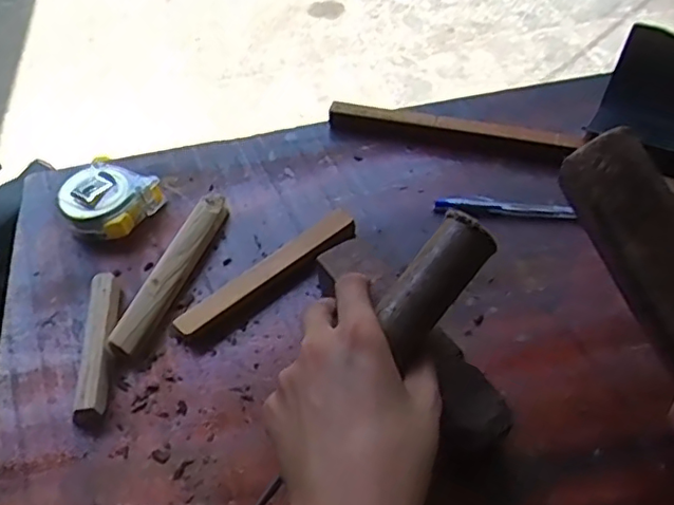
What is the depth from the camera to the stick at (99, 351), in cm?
43.7
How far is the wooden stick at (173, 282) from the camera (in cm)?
47.0
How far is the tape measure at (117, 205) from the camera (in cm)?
51.3
